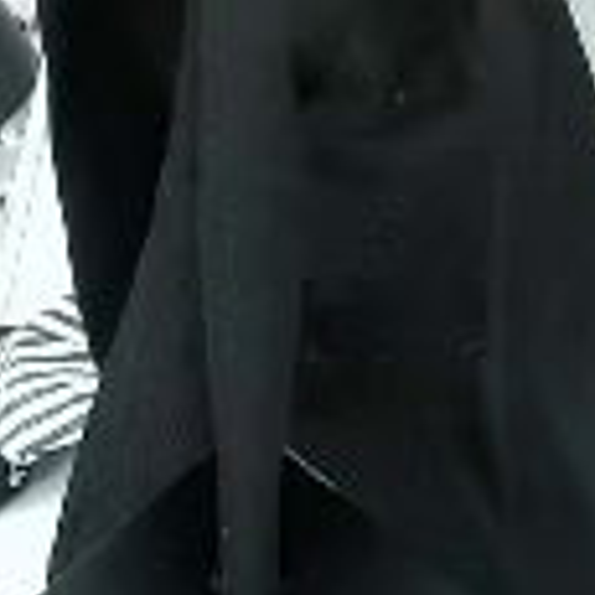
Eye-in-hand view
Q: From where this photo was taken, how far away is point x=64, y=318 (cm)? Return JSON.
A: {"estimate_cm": 44.8}
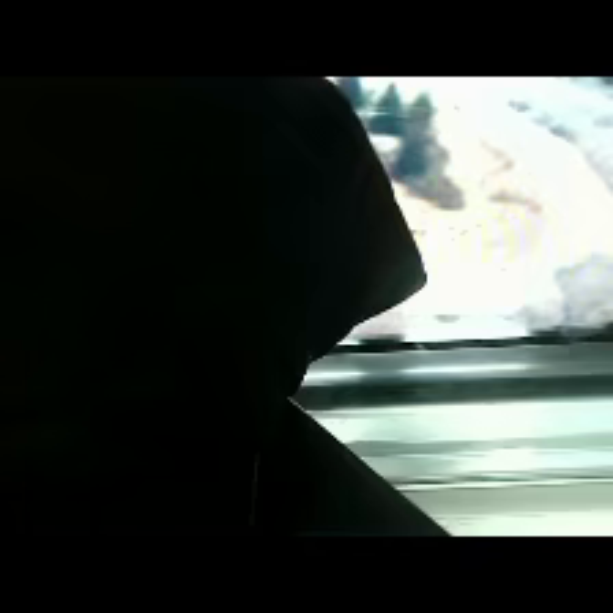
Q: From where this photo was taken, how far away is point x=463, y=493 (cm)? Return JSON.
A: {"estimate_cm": 23.0}
